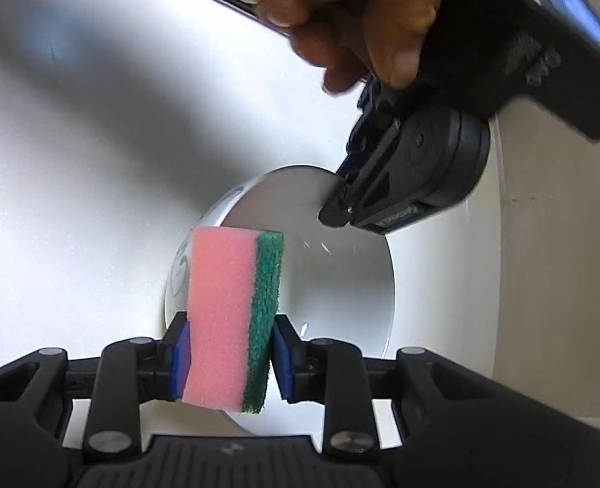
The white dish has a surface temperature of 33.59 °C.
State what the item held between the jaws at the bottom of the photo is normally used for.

Scrubbing and washing dishes.

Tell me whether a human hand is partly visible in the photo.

Yes, at the top.

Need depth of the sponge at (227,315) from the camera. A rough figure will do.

13 cm

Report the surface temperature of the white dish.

The white dish has a surface temperature of 33.59 °C.

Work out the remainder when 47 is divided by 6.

5

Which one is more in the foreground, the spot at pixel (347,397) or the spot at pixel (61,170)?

the spot at pixel (347,397)

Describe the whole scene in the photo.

A black gripper in the foreground holds a pink and green sponge over a rounded white dish, which sits on a pale, smooth surface. At the top, a person's fingers hold another black device whose tip reaches the rim of the dish. A beige surface runs along the right side.

